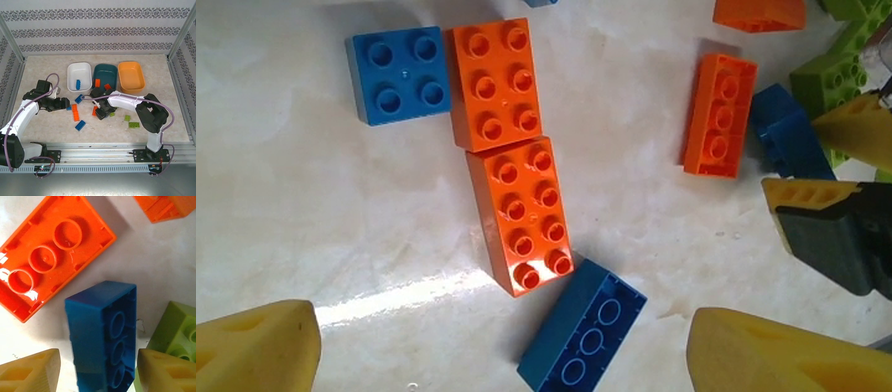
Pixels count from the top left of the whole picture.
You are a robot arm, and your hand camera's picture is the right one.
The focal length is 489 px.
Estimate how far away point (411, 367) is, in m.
0.212
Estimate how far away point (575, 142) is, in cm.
23.3
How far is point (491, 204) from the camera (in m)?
0.199
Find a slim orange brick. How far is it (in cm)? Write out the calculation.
Position in the image: (720, 113)
Edge pixels: (708, 175), (729, 56)
Size in pixels = sqrt((729 - 708)^2 + (175 - 56)^2) = 121 px
Physical size ≈ 6.3 cm
Distance = focal length * physical size / size in pixels = 489 * 6.3 / 121 = 25.5 cm
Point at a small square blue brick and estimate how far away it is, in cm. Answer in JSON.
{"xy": [400, 74], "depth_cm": 17.2}
